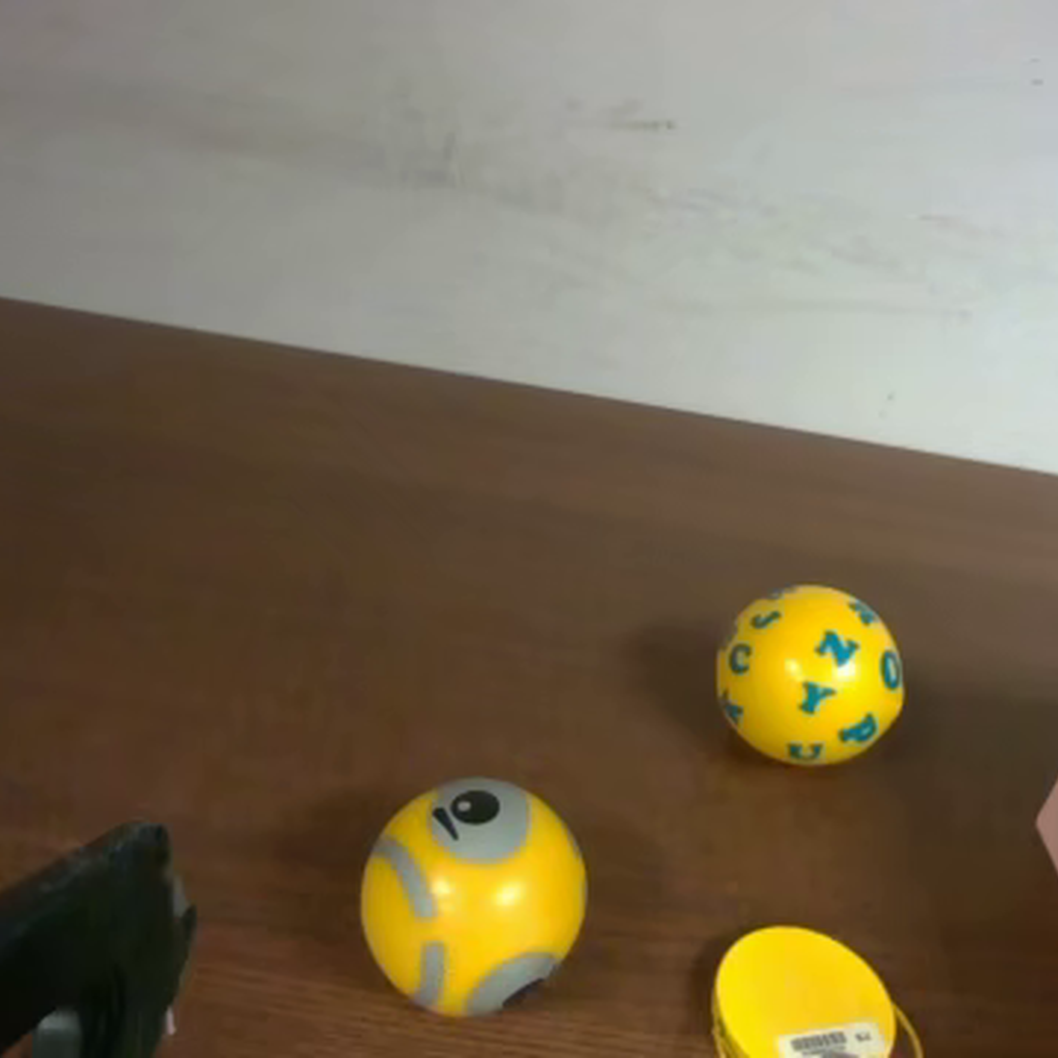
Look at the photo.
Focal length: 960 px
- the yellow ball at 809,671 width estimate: 6.3 cm
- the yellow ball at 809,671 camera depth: 31.9 cm
